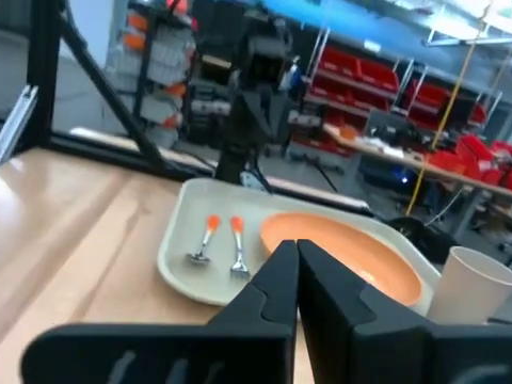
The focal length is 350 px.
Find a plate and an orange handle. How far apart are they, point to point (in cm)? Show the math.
Plate: at (360, 251), depth ≈ 57.7 cm
Orange handle: at (236, 222), depth ≈ 56.1 cm
Difference in the image plane ≈ 21.2 cm
Depth difference = 57.7 - 56.1 = 1.6 cm
Distance = sqrt(difference in the image plane^2 + depth difference^2) = sqrt(21.2^2 + 1.6^2) = 21.3 cm
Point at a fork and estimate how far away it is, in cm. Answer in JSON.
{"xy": [239, 268], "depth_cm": 44.6}
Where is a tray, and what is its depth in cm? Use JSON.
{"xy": [208, 196], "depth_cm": 62.6}
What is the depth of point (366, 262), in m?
0.557
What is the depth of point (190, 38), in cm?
247.7
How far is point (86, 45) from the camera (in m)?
0.567
